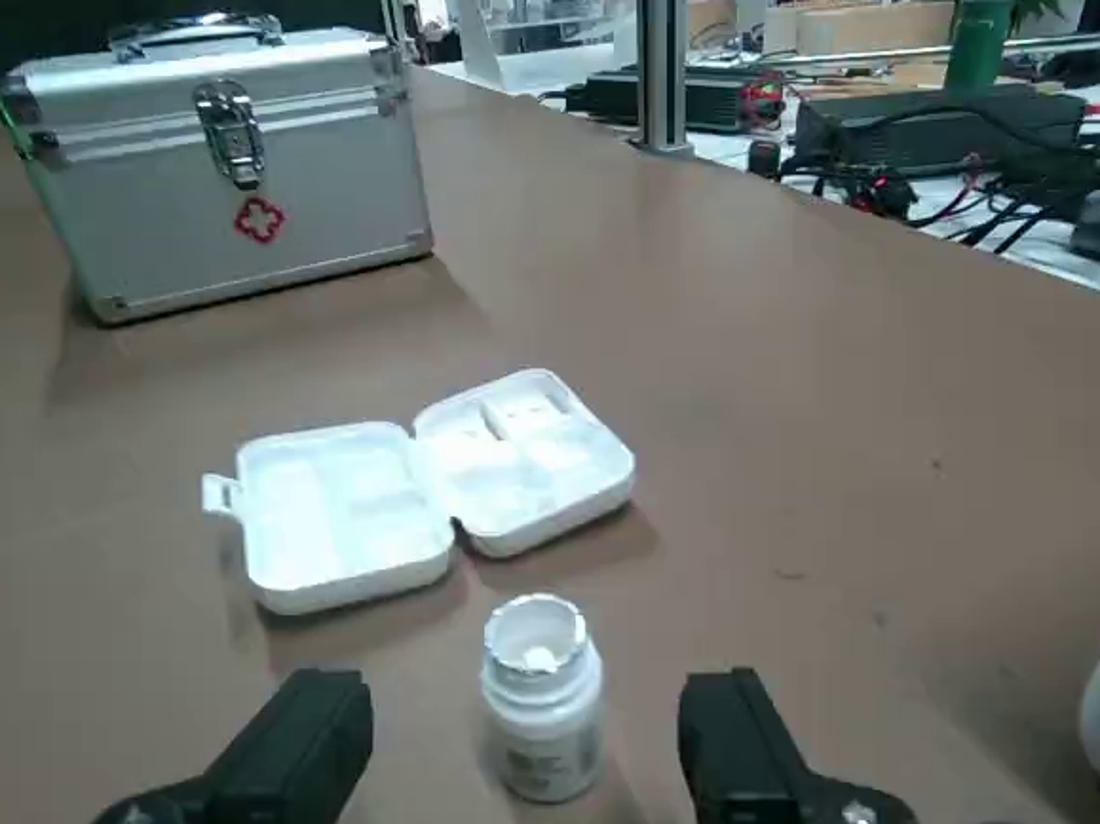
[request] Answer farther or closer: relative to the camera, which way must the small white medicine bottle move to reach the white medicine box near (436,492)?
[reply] farther
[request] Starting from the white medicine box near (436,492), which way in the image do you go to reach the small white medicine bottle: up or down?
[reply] down
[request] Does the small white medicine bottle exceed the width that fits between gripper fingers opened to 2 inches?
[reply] No.
